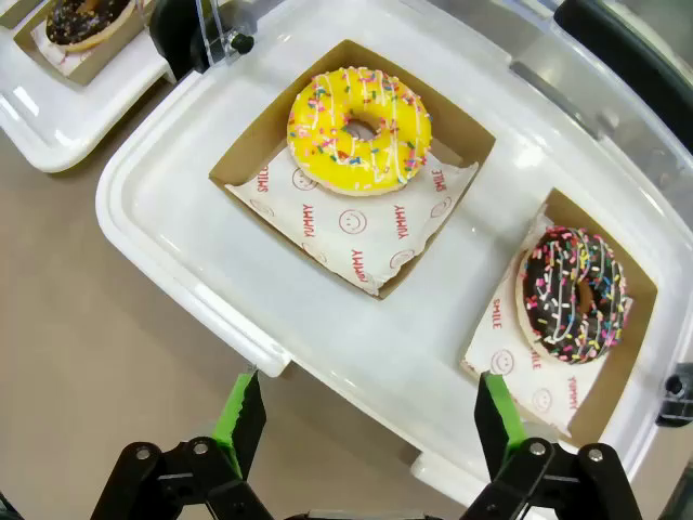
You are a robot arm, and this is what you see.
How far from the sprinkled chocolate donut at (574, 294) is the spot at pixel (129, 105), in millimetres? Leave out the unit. 336
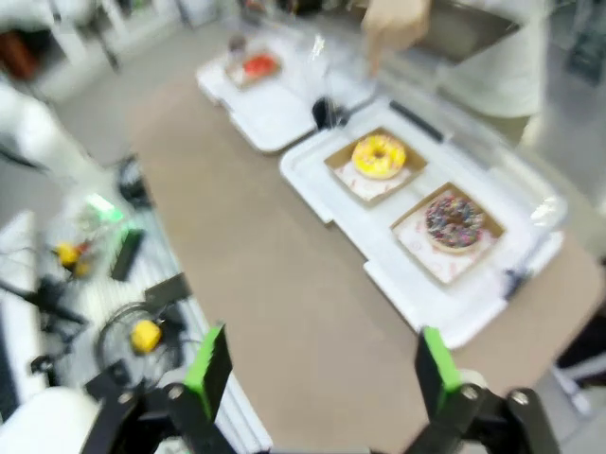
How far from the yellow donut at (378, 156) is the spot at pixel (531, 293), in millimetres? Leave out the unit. 357
